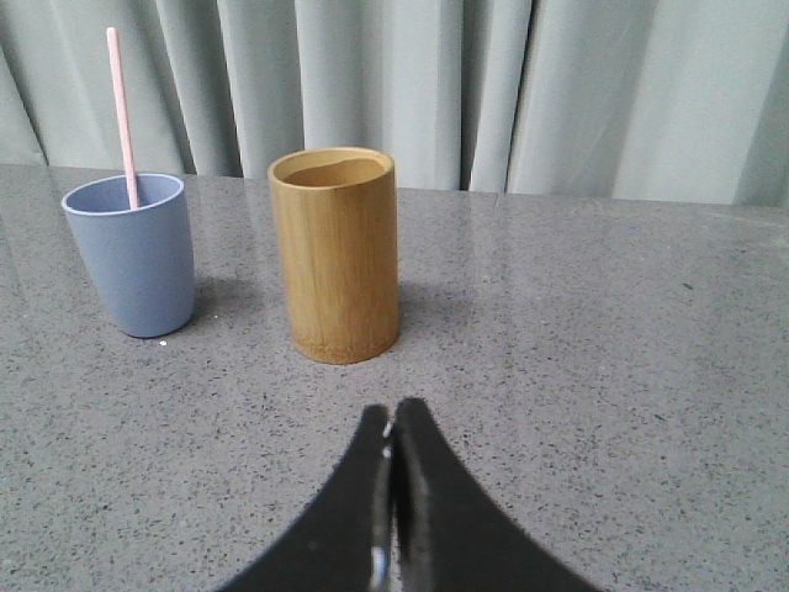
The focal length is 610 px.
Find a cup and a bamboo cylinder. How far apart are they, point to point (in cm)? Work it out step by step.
Cup: pixel (132, 254), depth ≈ 40.3 cm
Bamboo cylinder: pixel (335, 254), depth ≈ 37.1 cm
Gap across the image ≈ 13.7 cm
Depth gap = 40.3 - 37.1 = 3.2 cm
Total distance = √(gap across the image² + depth gap²) = √(13.7² + 3.2²) = 14.1 cm
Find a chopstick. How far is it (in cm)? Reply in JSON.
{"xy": [120, 114], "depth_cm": 44.0}
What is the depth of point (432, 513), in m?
0.076
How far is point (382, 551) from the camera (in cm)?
6.9
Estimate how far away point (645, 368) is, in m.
0.404
